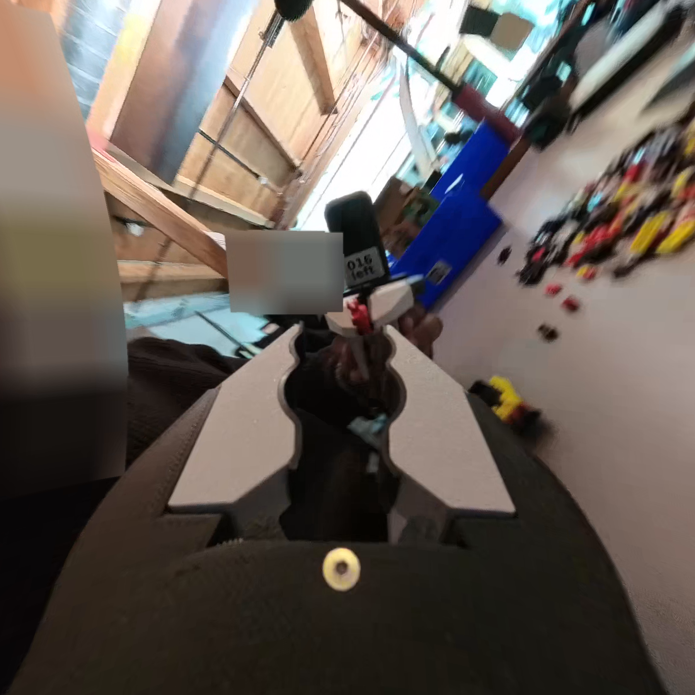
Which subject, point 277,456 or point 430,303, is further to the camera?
point 430,303

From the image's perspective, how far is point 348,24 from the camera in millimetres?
4757

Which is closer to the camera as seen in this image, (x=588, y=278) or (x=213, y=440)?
(x=213, y=440)

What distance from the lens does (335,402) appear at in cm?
42.3

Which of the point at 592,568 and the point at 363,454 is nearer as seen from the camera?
the point at 592,568

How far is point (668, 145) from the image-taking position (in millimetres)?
229

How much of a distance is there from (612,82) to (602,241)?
16.48 inches

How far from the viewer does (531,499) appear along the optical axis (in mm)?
64

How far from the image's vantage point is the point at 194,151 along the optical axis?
3.674 meters

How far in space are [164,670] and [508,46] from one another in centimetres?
325.9

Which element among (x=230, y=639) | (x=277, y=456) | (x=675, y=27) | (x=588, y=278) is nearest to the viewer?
(x=230, y=639)

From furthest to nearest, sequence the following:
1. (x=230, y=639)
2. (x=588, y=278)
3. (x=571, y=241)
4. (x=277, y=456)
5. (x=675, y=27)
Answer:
(x=675, y=27) → (x=571, y=241) → (x=588, y=278) → (x=277, y=456) → (x=230, y=639)

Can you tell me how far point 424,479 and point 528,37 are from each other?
124.61 inches

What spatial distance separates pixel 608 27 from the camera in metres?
2.292

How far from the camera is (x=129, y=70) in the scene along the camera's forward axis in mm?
2117

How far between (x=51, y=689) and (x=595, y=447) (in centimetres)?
18.1

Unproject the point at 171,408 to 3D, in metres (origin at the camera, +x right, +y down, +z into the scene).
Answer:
(-0.163, 0.057, 0.284)

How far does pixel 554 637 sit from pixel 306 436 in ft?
1.058

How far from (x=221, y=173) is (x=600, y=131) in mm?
4961

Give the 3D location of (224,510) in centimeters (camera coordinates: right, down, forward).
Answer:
(-2.5, 3.3, 6.1)

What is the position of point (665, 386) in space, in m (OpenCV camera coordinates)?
(0.132, 0.017, 0.131)

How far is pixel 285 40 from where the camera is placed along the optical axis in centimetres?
387.6

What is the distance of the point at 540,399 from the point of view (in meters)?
0.190
